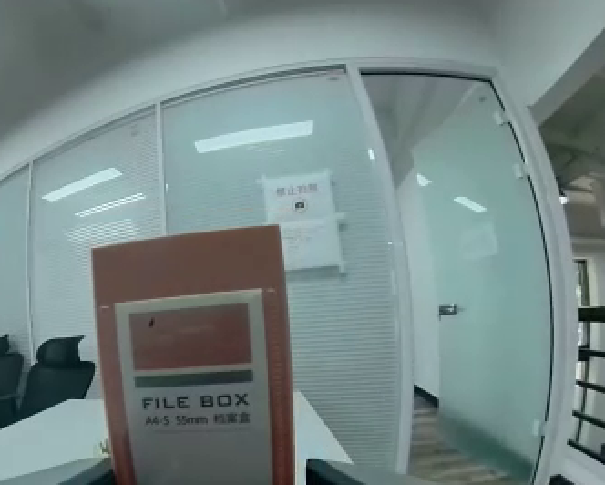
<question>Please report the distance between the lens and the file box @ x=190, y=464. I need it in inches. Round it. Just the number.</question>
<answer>2</answer>
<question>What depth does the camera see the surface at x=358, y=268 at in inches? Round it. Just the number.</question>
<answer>53</answer>
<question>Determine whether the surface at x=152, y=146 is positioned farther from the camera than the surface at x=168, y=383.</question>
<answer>yes</answer>
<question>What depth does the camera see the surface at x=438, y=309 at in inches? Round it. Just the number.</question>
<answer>86</answer>
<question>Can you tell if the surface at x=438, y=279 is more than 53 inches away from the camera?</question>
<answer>yes</answer>
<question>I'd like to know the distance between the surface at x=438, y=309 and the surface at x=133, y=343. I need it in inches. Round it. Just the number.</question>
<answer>96</answer>
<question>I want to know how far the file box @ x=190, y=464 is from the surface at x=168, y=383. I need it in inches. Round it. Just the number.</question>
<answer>1</answer>
